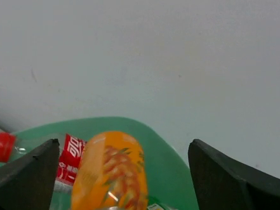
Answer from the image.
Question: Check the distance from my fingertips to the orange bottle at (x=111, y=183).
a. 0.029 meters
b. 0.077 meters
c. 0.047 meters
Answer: c.

